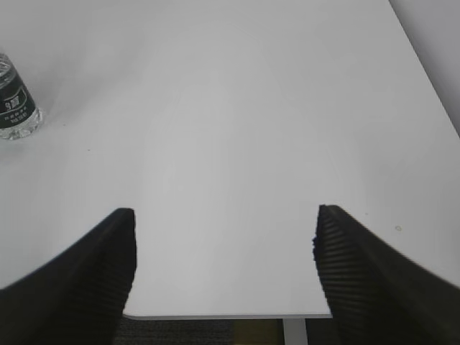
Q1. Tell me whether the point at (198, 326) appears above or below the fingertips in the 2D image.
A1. The point at (198, 326) appears below the fingertips in the 2D image.

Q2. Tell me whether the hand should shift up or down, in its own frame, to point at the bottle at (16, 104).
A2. To aim directly at the bottle at (16, 104), the end effector must shift, in its own frame, down.

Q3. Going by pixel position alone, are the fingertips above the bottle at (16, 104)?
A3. No.

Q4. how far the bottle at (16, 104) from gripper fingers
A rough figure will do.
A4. The bottle at (16, 104) is located 39 cm from the end effector's fingertips.

